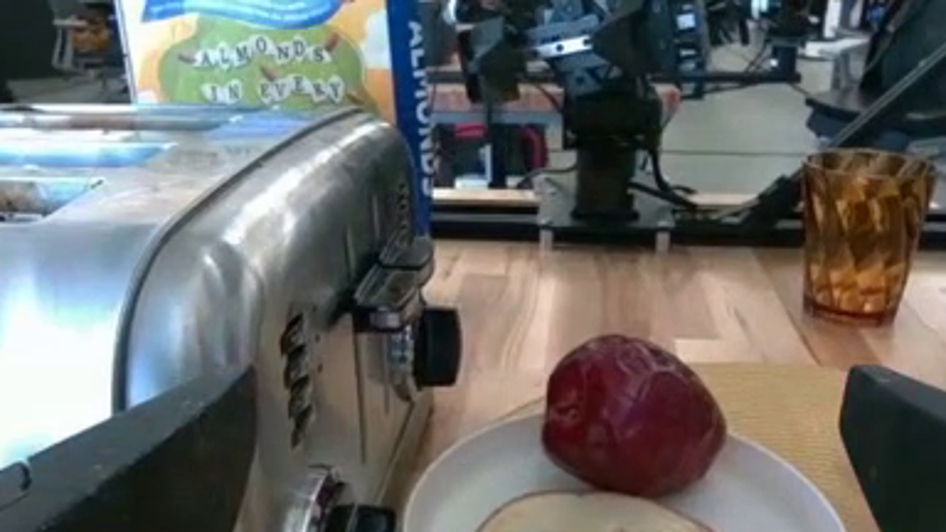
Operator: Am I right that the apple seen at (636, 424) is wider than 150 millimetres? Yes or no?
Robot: No.
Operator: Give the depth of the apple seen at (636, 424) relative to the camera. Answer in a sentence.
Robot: In this image, the depth of the apple seen at (636, 424) is roughly 353 millimetres.
